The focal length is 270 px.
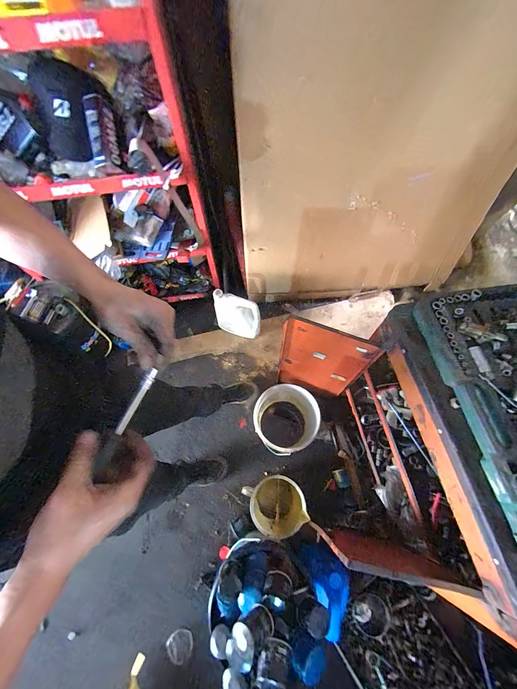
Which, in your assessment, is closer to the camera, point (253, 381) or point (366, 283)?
point (253, 381)

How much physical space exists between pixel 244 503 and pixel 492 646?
3.355ft

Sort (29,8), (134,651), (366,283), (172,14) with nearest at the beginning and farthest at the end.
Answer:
(29,8) → (172,14) → (134,651) → (366,283)

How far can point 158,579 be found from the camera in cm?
112.1

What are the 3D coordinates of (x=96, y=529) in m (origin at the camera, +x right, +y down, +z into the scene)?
(-0.155, 0.176, 0.255)

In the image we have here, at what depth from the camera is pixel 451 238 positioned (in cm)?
164.2

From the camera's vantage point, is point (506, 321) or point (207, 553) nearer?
point (506, 321)

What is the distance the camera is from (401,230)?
4.336 feet

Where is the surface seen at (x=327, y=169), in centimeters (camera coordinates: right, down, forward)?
(29.2, -74.7, 113.7)

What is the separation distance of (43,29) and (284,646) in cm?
148.1

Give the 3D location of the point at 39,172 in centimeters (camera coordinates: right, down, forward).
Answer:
(-71.4, -56.3, 87.1)

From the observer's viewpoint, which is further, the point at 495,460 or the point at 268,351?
the point at 268,351

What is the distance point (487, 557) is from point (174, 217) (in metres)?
1.292

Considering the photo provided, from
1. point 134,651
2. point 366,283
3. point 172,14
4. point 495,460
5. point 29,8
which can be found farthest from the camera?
point 366,283

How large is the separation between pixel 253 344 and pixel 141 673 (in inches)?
53.96

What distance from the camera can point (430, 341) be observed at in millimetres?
589

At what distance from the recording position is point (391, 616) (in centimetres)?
93.2

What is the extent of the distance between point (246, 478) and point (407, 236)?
4.720ft

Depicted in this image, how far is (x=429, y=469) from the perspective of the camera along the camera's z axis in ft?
2.394

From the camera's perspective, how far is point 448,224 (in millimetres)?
1589

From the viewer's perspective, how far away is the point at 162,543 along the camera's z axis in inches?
46.37

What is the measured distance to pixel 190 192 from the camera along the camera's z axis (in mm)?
945

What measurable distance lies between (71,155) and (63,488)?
40.10 inches
